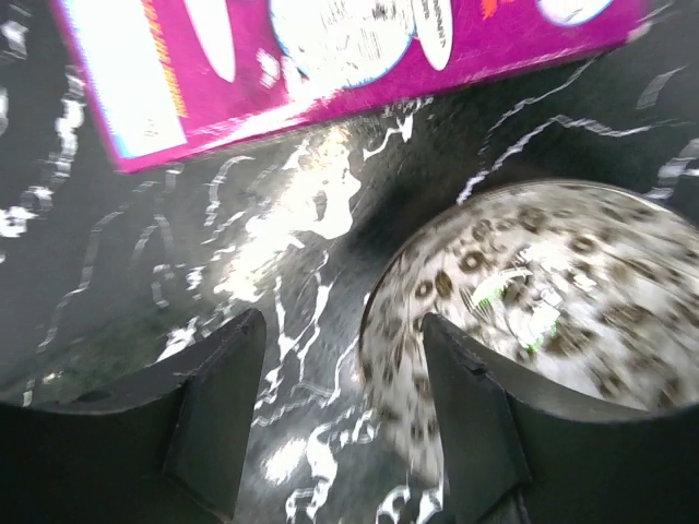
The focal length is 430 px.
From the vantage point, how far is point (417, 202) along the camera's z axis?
18.3 cm

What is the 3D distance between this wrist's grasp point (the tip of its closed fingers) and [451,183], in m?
0.076

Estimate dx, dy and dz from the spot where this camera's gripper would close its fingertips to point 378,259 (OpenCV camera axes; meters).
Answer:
(0.014, -0.022, 0.044)

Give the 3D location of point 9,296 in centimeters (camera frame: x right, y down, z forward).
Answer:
(-19.2, 1.7, 23.6)

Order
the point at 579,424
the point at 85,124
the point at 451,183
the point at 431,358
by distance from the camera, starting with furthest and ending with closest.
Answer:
the point at 85,124 > the point at 451,183 > the point at 431,358 > the point at 579,424

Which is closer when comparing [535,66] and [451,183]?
[535,66]

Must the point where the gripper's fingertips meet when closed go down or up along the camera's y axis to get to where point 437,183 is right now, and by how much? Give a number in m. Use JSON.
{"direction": "up", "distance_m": 0.054}

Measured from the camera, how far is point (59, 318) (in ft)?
0.768

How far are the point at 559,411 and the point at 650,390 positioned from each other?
0.366ft

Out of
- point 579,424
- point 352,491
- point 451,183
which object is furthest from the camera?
point 352,491

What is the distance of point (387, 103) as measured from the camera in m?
0.155

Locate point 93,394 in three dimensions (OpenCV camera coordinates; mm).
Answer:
(-47, 23, 77)

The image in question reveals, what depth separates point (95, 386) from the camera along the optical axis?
244mm

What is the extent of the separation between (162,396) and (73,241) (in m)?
0.187

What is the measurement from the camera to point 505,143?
0.560 feet

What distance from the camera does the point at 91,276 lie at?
223 mm

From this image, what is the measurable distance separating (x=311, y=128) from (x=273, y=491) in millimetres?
201

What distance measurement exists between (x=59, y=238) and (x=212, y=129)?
0.389 feet

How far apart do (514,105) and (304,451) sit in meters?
0.198

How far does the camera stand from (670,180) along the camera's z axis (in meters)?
0.164

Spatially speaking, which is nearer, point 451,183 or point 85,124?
point 451,183

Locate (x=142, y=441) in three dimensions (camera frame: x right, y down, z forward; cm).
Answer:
(-3.1, 2.6, 6.2)

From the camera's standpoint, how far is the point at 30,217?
0.219 m

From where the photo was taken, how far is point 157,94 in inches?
6.44

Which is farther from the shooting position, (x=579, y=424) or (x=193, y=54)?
(x=193, y=54)

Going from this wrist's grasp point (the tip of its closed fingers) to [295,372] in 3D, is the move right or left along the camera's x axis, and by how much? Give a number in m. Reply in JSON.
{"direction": "left", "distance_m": 0.027}

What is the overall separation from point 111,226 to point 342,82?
0.457 ft
